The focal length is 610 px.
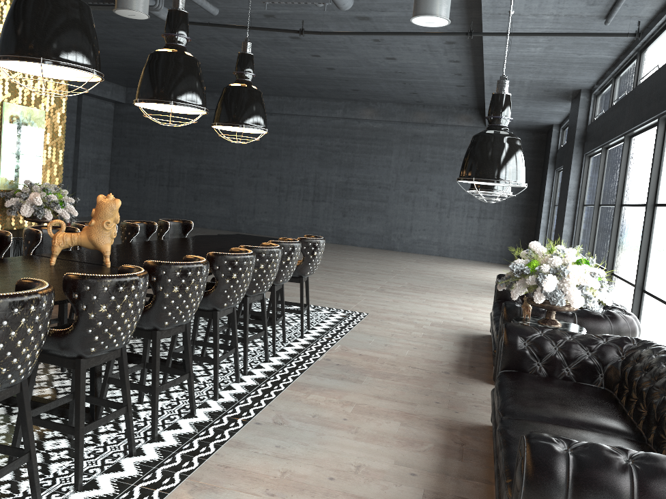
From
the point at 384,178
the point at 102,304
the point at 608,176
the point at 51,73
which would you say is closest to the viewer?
the point at 102,304

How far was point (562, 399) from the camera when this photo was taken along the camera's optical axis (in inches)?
148

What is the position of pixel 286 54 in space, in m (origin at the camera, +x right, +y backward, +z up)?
(-0.96, -12.48, 4.06)

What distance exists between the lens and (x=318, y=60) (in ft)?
41.9

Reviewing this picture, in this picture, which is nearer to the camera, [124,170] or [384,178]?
[384,178]

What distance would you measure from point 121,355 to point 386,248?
15.1 metres

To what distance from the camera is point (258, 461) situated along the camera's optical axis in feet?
11.7

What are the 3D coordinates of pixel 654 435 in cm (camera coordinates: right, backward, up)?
(167, -318, -97)

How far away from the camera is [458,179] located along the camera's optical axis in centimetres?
345

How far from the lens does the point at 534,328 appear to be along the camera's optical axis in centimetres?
438

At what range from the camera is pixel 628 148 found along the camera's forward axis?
24.8 ft

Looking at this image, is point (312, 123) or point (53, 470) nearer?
point (53, 470)

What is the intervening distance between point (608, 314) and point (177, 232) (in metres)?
4.71

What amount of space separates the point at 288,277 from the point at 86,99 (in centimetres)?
1558

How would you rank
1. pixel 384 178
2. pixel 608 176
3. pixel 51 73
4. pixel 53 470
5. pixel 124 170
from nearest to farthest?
pixel 53 470, pixel 51 73, pixel 608 176, pixel 384 178, pixel 124 170

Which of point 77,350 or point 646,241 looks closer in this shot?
point 77,350

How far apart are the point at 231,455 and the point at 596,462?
7.07 feet

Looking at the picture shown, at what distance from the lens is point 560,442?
2.25m

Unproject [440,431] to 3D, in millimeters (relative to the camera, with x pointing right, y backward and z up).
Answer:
(761, -4314, -1287)

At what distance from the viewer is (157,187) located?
1994cm

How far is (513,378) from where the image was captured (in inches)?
161

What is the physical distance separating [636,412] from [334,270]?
29.4 ft

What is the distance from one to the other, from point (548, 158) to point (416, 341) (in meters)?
10.4
